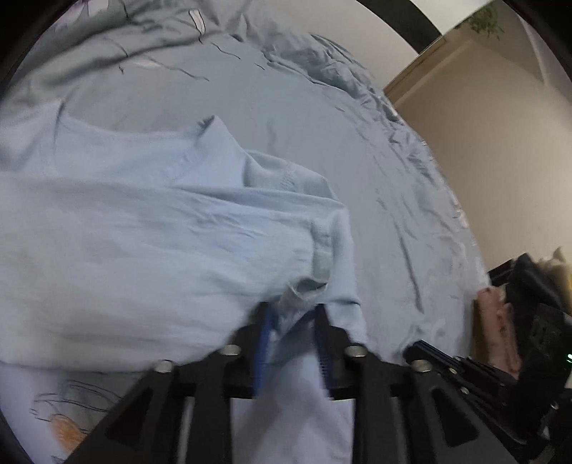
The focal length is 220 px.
Query: Work out how far the spot at pixel x=428, y=346 is from the camera's viewpoint.
Options: 4.2 inches | 6.1 inches | 2.9 inches | 2.0 inches
Result: 6.1 inches
Query: Say how far the spot at pixel x=428, y=346 is from the spot at pixel x=437, y=152.
Options: 51.7 inches | 95.7 inches | 27.9 inches
Result: 95.7 inches
Query: How long would a straight line from the spot at pixel x=428, y=267 to the spot at pixel x=146, y=157 be?
Options: 25.0 inches | 13.3 inches | 3.8 inches | 7.1 inches
Result: 13.3 inches
Query: Does the spot at pixel x=146, y=104 fall at a range of less than 10 inches from the camera?
Options: No | Yes
Result: Yes
Query: From the camera's point of view, is the spot at pixel x=146, y=157 or the spot at pixel x=415, y=98 farther away?
Options: the spot at pixel x=415, y=98 | the spot at pixel x=146, y=157
Result: the spot at pixel x=415, y=98
